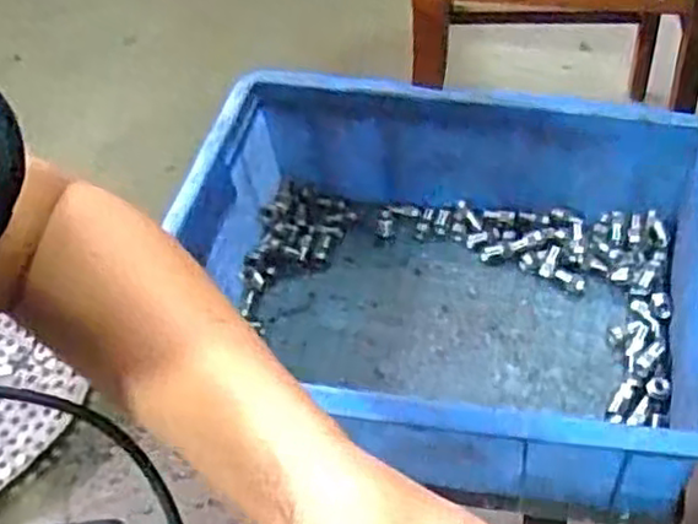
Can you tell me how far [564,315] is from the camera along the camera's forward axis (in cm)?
67.0

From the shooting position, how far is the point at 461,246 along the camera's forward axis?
727mm

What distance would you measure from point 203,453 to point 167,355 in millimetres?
40

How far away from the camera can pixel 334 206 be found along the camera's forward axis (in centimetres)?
77.3

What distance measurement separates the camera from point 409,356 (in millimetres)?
677

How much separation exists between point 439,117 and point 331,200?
0.484 feet

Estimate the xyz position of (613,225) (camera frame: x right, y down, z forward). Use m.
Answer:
(0.235, -0.033, 0.683)

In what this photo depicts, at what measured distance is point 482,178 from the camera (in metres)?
0.708

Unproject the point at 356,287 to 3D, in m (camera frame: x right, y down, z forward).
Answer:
(0.009, 0.023, 0.719)

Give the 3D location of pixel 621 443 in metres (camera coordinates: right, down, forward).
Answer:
(0.162, 0.108, 0.456)

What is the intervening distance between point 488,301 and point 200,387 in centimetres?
42.1

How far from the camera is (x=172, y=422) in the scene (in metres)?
0.323

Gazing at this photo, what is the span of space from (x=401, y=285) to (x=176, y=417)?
412 mm

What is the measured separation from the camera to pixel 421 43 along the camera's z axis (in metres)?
1.093

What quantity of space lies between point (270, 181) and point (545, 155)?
0.252m

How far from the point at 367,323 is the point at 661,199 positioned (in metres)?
0.275

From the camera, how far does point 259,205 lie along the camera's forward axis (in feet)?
2.415

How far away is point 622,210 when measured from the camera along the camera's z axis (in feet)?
2.225
